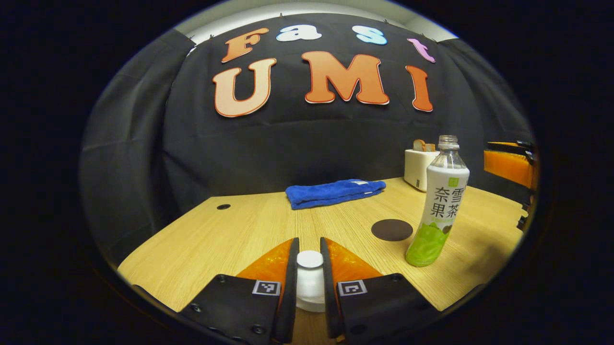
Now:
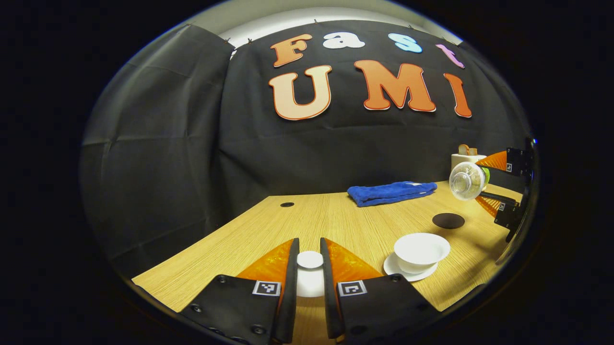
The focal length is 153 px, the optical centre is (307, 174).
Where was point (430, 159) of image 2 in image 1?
[380, 155]
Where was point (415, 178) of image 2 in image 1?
[362, 176]
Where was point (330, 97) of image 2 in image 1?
[269, 91]
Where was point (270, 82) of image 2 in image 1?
[214, 79]
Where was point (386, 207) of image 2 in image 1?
[322, 210]
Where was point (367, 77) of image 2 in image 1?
[313, 69]
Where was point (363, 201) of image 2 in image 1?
[297, 203]
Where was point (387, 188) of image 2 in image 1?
[327, 188]
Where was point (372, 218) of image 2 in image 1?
[302, 224]
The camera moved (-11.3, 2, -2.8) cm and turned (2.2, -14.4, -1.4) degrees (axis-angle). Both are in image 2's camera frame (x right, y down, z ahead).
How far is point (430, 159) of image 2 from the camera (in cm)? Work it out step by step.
In image 1: (380, 155)
Lens distortion: too large to triangulate
Depth ≈ 55.6 cm
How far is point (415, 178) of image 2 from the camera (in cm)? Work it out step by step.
In image 1: (362, 176)
Lens distortion: too large to triangulate
Depth ≈ 61.2 cm
